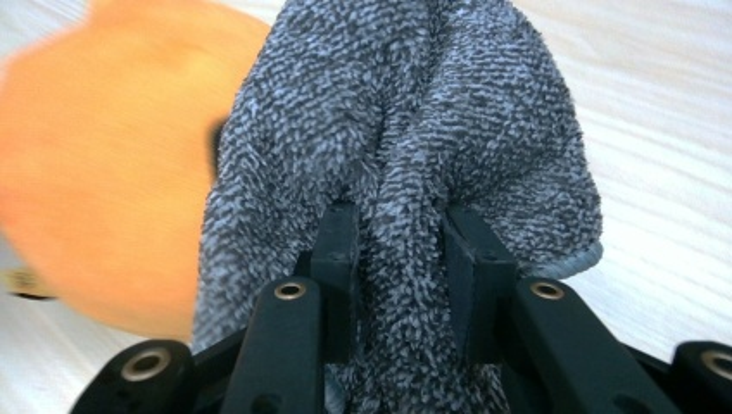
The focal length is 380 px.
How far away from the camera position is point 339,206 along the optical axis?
98mm

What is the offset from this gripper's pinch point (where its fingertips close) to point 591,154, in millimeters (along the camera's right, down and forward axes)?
(105, -33, 76)

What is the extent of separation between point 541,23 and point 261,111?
213mm

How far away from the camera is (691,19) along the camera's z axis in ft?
0.72

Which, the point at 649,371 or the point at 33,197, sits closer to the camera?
the point at 649,371

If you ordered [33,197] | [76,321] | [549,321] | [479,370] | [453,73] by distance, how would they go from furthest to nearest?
[76,321]
[33,197]
[453,73]
[479,370]
[549,321]

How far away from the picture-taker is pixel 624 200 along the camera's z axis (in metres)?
0.17

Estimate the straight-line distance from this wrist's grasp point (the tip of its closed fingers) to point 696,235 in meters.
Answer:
0.15

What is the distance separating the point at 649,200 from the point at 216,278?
0.19 m

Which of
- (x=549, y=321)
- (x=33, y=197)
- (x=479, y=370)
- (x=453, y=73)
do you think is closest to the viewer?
(x=549, y=321)

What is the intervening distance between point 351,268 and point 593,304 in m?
0.13

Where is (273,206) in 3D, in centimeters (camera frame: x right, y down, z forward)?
(-2.4, 0.0, 9.9)

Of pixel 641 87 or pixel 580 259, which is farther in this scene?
pixel 641 87

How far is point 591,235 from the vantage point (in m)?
0.09

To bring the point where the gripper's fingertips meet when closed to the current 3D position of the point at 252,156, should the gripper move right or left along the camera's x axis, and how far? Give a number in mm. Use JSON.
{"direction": "left", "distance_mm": 38}

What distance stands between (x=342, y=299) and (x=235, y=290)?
1.35 inches

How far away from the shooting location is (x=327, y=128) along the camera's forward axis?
0.324 feet

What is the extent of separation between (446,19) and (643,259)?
134 mm

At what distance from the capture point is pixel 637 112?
0.641 feet

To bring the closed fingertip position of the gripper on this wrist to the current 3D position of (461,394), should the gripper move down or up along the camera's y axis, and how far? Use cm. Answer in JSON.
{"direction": "down", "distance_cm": 3.3}

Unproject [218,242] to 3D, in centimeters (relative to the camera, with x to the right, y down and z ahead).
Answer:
(-3.7, 0.9, 9.4)

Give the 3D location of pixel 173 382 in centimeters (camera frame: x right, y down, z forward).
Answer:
(-2.7, 2.5, 5.3)

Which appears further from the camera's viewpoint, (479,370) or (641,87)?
(641,87)

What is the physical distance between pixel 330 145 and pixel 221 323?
5.2 centimetres

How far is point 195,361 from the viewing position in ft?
0.20

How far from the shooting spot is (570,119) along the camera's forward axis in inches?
4.00

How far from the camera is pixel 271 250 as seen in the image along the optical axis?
9.6cm
